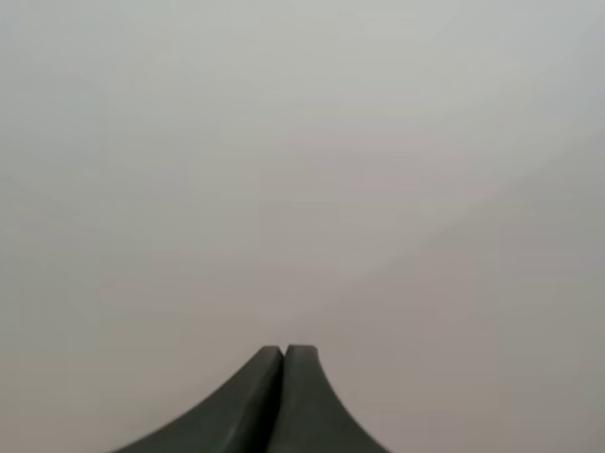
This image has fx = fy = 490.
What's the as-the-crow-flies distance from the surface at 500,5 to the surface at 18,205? Close to 493 mm.
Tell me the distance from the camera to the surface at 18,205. That's 494 mm.
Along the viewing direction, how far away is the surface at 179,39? The camera is 452 mm from the surface at 179,39.
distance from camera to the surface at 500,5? It's about 422 mm away.
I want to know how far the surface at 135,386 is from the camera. It's roughly 507 mm from the lens.
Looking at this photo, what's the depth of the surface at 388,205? I'd estimate 452 mm.
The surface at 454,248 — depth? It's roughly 448 mm from the lens.
